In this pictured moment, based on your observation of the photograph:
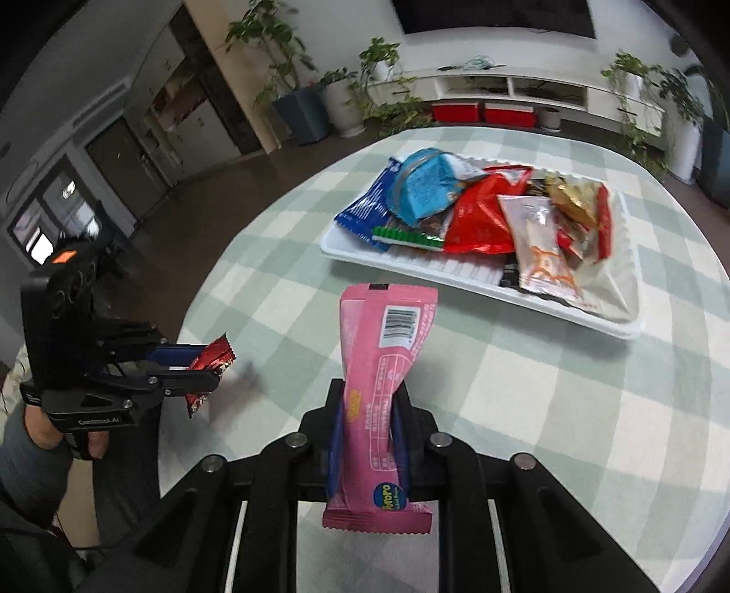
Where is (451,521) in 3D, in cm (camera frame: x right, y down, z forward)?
(1.8, 4.3, 4.5)

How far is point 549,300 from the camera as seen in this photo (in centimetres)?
14.9

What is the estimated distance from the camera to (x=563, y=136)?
1.129 meters

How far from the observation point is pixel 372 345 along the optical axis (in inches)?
4.22

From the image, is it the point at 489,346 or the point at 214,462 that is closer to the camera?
the point at 214,462

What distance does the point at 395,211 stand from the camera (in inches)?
8.69

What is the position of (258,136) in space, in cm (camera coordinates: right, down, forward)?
(-112.1, -187.8, 232.0)

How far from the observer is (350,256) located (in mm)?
223

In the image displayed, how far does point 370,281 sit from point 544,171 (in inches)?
8.77

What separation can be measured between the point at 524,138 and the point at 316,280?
37.3cm

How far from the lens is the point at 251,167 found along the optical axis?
95.14 inches

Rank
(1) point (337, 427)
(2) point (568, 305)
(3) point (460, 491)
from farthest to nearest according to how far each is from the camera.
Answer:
(2) point (568, 305)
(1) point (337, 427)
(3) point (460, 491)

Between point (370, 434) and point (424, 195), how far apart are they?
0.187 metres

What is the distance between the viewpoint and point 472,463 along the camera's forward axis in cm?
6.3

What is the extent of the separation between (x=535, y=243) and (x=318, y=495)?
18.7 cm

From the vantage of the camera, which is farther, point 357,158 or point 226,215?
point 226,215

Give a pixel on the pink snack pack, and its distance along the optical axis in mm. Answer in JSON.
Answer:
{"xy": [383, 365], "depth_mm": 101}

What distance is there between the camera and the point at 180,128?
2.608 meters
